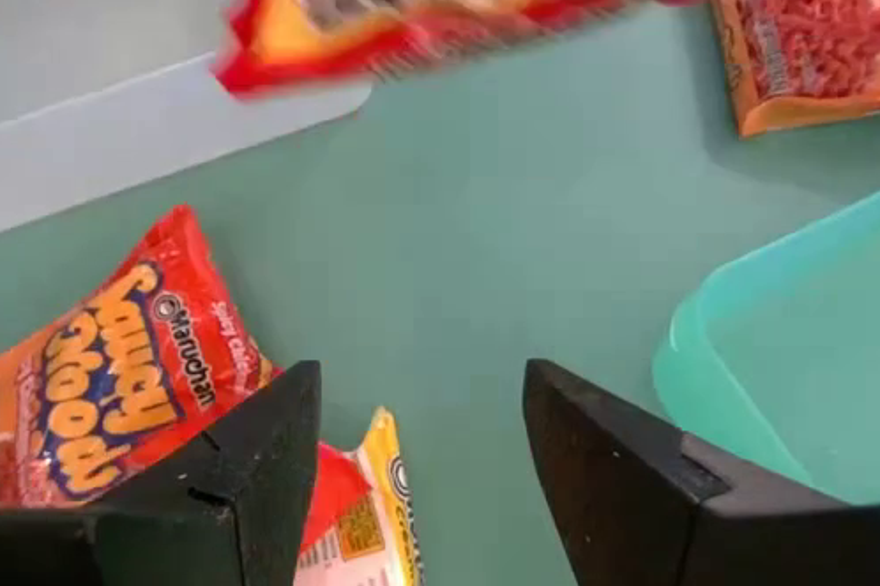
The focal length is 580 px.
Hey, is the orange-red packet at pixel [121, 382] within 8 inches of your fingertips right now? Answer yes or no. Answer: yes
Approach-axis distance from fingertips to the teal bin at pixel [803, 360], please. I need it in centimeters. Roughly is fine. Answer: 10
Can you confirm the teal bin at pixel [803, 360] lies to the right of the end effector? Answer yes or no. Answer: yes
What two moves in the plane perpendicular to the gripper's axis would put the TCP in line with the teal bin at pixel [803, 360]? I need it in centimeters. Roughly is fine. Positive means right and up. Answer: (15, -4)
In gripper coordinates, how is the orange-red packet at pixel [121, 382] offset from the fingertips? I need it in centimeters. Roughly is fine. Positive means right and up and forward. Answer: (-10, -4, 7)
